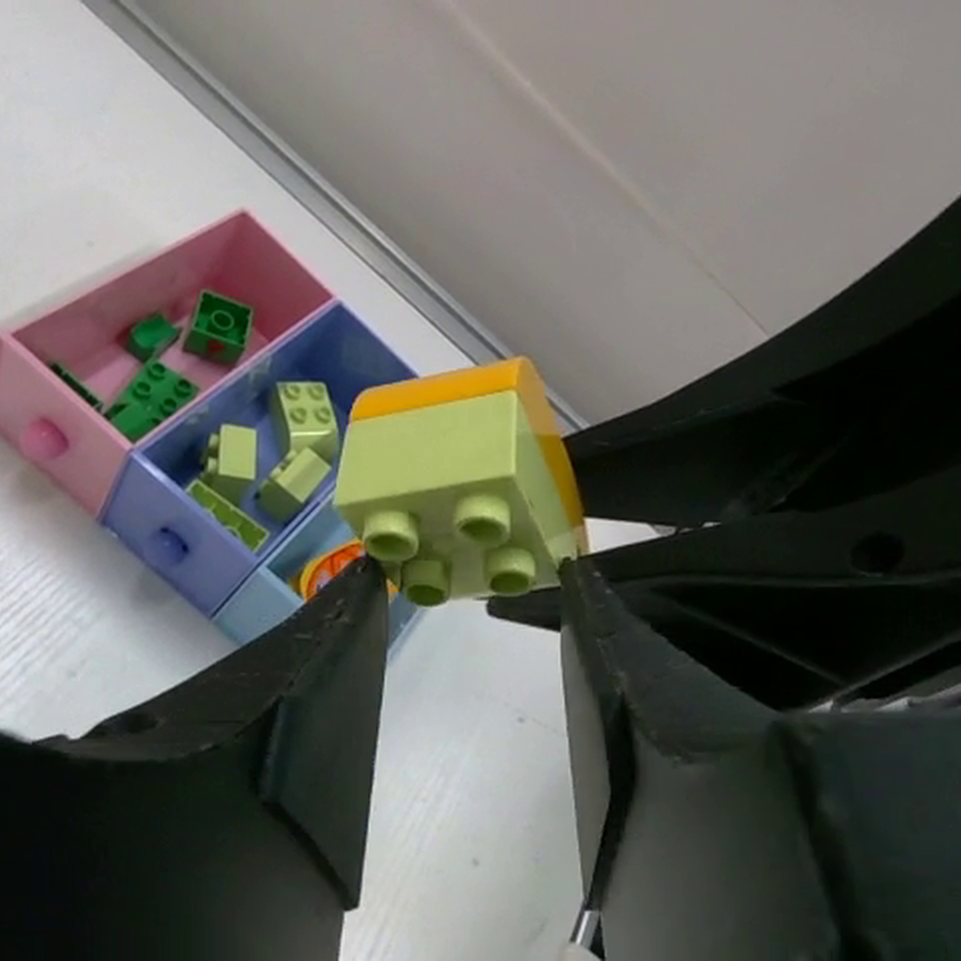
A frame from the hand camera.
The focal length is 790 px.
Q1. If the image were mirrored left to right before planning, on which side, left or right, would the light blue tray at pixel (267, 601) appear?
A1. right

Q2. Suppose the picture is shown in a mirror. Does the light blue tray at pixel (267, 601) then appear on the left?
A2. no

